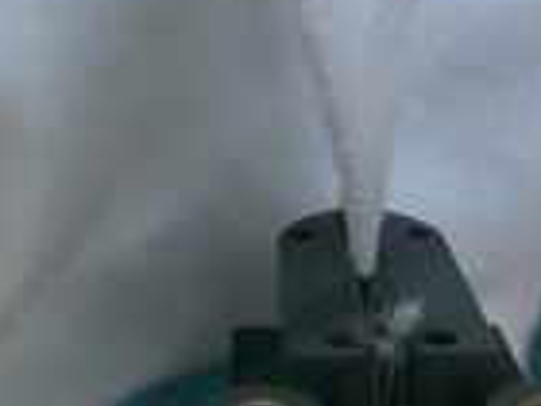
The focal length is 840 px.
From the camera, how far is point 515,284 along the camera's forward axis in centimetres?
18.2

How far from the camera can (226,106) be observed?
0.431ft

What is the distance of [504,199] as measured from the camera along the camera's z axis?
0.542ft

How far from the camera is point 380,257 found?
0.104m

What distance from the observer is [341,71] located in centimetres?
8.9

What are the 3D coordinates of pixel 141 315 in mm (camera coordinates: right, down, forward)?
(-21, 18, 135)

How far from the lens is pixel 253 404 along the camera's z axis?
0.071m

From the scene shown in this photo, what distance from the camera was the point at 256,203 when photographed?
127 mm

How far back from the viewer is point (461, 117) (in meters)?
0.152

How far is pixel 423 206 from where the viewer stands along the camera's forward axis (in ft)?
0.511

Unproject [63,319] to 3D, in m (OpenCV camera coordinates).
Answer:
(-0.034, 0.019, 0.140)
